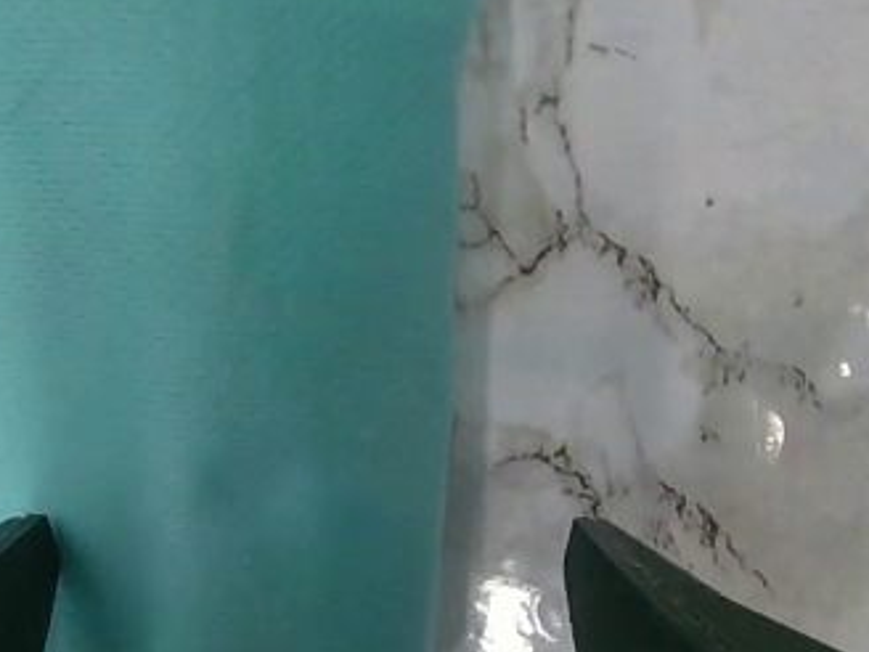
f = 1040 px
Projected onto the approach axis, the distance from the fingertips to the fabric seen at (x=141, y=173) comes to 2.3 centimeters.
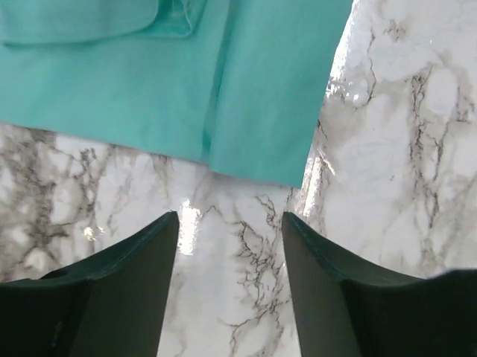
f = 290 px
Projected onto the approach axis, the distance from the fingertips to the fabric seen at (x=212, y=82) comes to 11.2 centimeters.
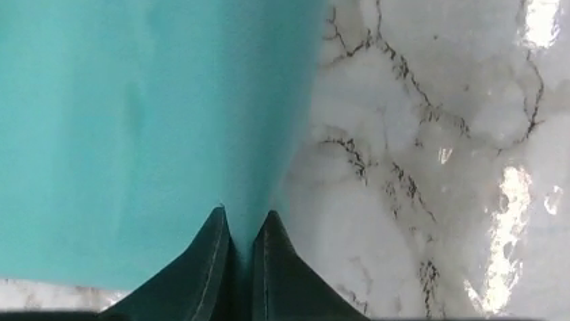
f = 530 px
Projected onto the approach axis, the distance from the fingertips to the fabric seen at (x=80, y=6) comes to 8.1 centimeters.
